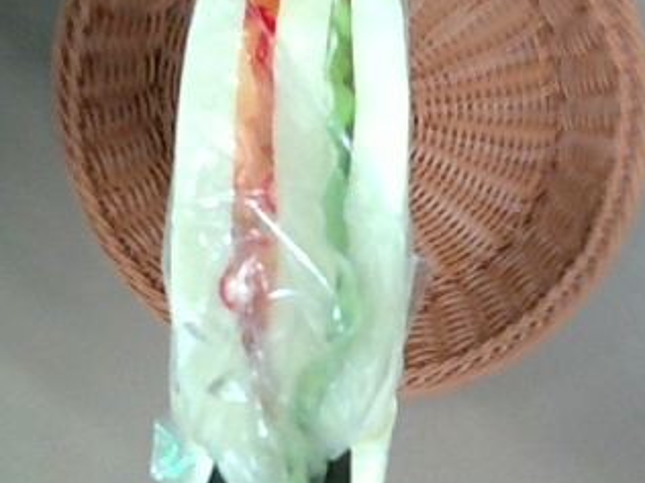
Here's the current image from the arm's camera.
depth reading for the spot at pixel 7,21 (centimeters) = 46
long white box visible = 0
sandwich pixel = 288,276
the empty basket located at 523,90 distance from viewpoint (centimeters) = 39
